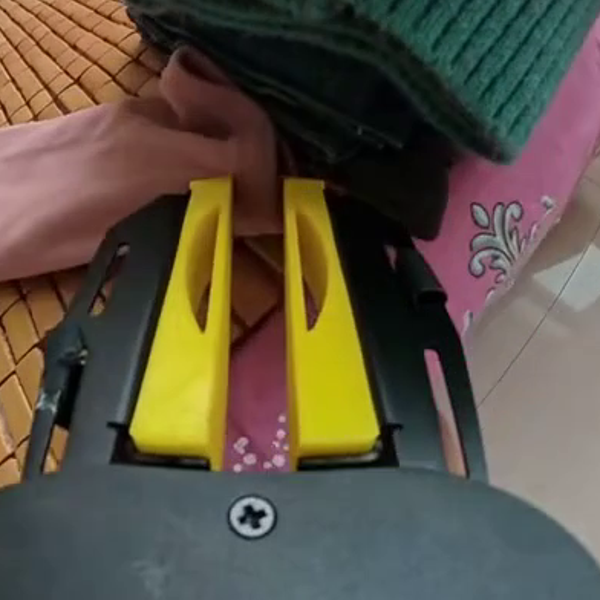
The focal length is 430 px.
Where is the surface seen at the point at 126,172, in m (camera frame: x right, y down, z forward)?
(-0.117, -0.082, 0.263)

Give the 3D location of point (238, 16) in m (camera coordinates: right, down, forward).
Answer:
(-0.026, -0.123, 0.159)

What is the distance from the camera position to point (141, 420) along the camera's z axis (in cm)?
6.6

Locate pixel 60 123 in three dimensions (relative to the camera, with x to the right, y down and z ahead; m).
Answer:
(-0.204, -0.141, 0.305)

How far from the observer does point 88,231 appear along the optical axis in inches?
10.10

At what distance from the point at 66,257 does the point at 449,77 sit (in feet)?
0.816

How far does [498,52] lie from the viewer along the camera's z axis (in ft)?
0.381

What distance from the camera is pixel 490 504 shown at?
0.055 meters

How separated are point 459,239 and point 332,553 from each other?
19.4 cm

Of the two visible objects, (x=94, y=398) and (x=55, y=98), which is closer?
(x=94, y=398)

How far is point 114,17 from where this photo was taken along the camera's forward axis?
374 mm

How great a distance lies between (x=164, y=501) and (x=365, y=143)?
0.172m

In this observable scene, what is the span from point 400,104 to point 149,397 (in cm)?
14.9

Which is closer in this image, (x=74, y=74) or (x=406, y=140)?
(x=406, y=140)

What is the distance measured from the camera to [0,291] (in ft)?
0.896

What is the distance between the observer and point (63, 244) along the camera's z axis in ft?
0.856

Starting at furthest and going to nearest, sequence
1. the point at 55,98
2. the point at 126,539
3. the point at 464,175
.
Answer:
the point at 55,98 > the point at 464,175 > the point at 126,539

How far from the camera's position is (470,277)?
224mm

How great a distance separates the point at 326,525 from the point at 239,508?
11 mm

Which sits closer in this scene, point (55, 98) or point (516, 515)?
point (516, 515)

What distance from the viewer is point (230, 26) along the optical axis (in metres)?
0.167

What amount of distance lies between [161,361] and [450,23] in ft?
0.408

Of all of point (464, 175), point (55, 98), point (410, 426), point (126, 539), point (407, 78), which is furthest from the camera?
point (55, 98)
